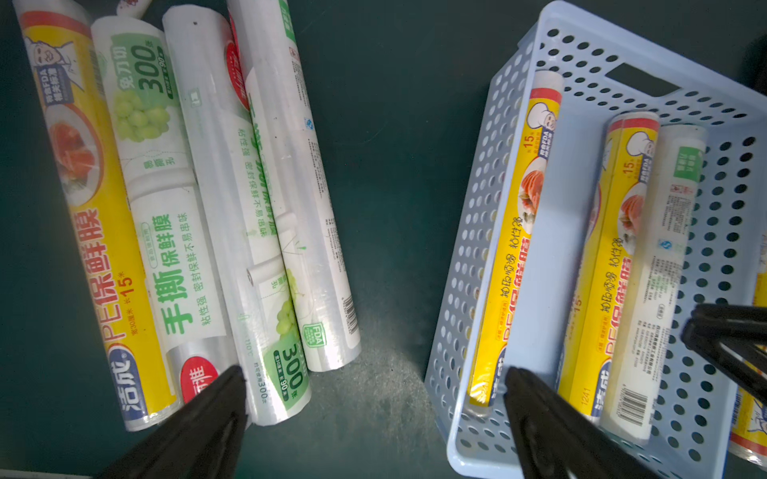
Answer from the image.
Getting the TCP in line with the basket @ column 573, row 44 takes 0.161 meters to the right and 0.120 meters up.
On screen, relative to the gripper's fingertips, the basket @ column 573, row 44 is higher.
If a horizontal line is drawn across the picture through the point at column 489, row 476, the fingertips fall above it.
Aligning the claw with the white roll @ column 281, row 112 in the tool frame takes 0.076 meters to the left and 0.074 meters up.
